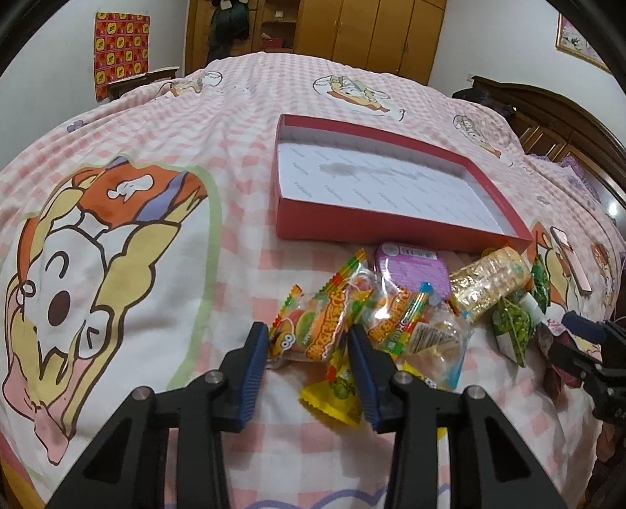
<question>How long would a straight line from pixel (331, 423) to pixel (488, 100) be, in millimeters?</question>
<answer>Around 1727 mm</answer>
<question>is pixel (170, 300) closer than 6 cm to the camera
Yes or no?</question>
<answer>No</answer>
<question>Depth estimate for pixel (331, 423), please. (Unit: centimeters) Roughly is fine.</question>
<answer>Around 10 cm</answer>
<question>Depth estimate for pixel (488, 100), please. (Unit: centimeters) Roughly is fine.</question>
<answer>Around 101 cm</answer>
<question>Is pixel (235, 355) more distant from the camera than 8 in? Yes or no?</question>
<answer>No</answer>
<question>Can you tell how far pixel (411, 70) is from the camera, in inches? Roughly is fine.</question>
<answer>Around 86 in</answer>
